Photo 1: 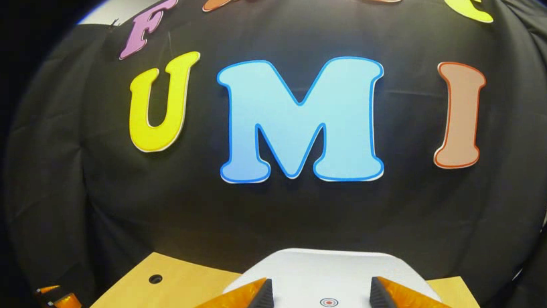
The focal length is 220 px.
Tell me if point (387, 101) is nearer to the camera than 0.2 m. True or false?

False

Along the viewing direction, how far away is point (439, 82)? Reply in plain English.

From where the picture was taken, point (439, 82) is about 0.339 m away.

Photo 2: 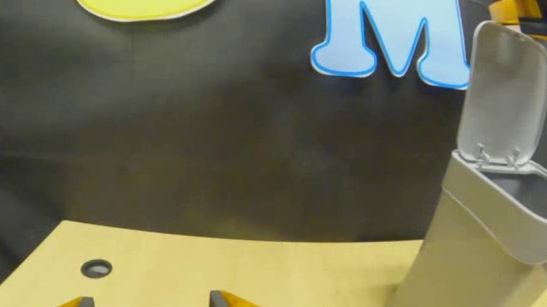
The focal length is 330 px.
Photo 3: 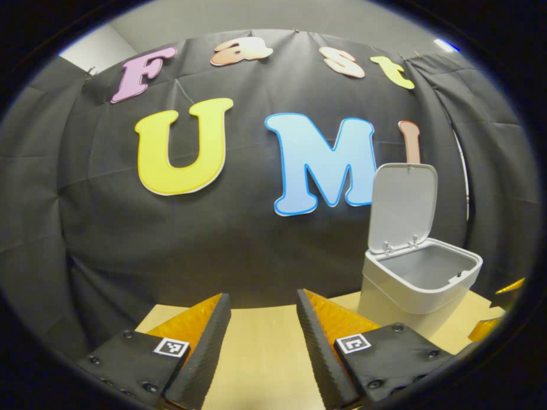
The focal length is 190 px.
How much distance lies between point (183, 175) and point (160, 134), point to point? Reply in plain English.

Between point (183, 175) and point (160, 134), the distance is 0.184 m.

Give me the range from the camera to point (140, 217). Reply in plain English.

Looking through the camera, point (140, 217) is about 0.493 m away.

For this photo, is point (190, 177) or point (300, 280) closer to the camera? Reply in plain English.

Of the two, point (190, 177) and point (300, 280), the one nearest the camera is point (190, 177).

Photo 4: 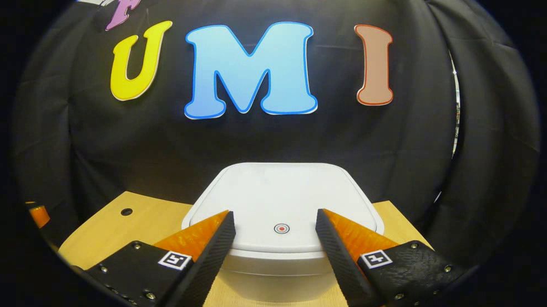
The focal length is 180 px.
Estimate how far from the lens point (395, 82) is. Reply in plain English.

From the lens, point (395, 82) is about 0.413 m away.

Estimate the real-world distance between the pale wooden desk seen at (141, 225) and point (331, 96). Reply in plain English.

The straight-line distance between the pale wooden desk seen at (141, 225) and point (331, 96) is 0.715 m.

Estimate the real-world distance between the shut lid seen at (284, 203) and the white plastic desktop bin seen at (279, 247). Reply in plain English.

The direct distance between the shut lid seen at (284, 203) and the white plastic desktop bin seen at (279, 247) works out to 0.069 m.

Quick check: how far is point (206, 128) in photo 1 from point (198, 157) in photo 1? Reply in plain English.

Between point (206, 128) in photo 1 and point (198, 157) in photo 1, the distance is 0.080 m.

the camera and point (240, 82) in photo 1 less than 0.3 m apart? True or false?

False

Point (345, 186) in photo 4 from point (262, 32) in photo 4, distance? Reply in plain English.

Measured point to point, point (345, 186) in photo 4 and point (262, 32) in photo 4 are 0.441 m apart.

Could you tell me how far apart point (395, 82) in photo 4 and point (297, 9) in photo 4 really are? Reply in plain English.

Point (297, 9) in photo 4 lies at a distance from point (395, 82) in photo 4 of about 0.390 m.

